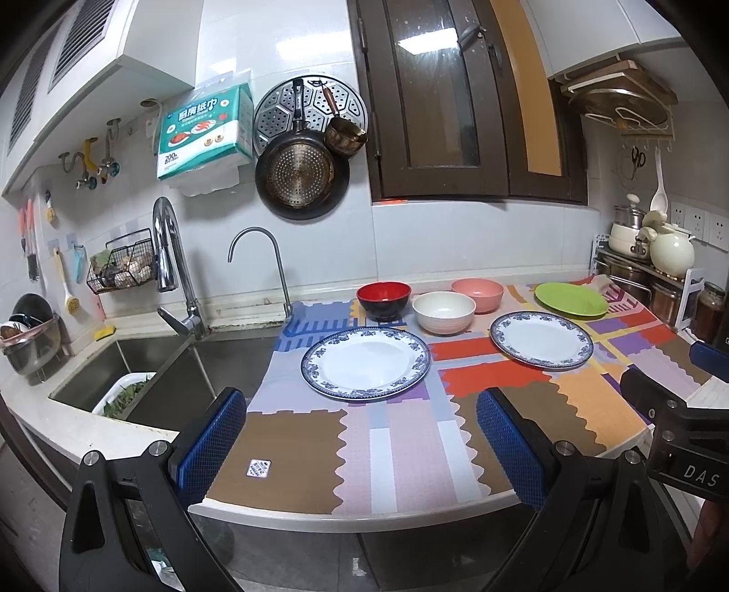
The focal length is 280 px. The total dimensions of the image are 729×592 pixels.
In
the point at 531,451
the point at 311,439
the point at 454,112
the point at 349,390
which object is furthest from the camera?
the point at 454,112

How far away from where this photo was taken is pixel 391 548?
0.270 metres

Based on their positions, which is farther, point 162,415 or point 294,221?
point 294,221

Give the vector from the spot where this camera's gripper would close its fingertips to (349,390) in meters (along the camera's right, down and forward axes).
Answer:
(-0.017, 0.079, 0.250)

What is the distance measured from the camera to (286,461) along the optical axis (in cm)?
28.1

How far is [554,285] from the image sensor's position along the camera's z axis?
2.088 feet

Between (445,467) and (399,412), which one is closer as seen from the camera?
(445,467)

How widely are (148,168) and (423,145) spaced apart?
77.1 cm

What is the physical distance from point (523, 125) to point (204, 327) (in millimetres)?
1059

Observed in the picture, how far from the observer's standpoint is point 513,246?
66.2 centimetres

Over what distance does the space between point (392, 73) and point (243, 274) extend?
0.664 m

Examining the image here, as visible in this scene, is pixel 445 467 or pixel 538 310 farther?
pixel 538 310

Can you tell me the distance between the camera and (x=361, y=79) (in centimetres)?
53.2

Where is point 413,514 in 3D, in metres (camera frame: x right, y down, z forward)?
(0.049, 0.193, 0.209)

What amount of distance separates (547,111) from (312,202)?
2.570ft

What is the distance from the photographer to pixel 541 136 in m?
0.594

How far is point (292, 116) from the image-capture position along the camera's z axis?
20.62 inches

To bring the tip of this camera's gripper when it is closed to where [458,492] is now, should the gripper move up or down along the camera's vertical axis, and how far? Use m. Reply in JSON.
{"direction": "down", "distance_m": 0.147}

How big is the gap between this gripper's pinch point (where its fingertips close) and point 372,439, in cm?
21.3

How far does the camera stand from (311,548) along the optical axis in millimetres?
244

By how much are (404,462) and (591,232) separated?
2.856 ft

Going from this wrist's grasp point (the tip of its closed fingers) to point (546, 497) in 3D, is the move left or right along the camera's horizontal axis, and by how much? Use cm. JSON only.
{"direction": "right", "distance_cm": 5.2}

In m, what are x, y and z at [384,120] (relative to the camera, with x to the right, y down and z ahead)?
(0.059, -0.474, 0.587)

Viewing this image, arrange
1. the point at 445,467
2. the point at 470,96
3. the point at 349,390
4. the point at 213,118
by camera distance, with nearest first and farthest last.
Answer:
the point at 445,467, the point at 349,390, the point at 213,118, the point at 470,96

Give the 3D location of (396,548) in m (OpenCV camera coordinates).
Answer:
(0.047, 0.320, 0.271)

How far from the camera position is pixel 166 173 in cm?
45.6

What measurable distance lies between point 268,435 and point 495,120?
2.544 feet
